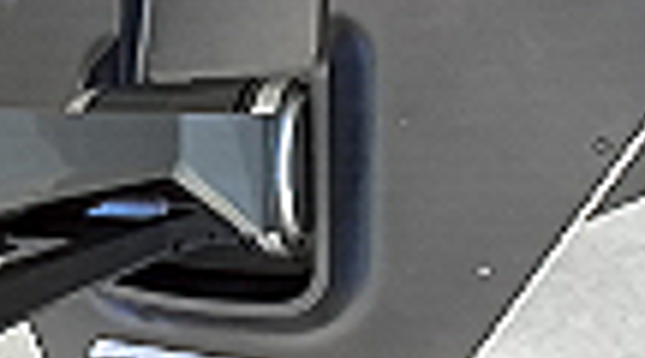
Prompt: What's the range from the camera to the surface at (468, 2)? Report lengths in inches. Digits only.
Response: 15.2

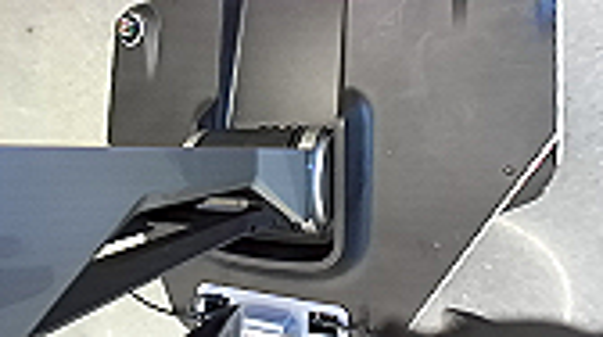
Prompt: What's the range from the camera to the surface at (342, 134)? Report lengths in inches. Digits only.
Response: 14.0

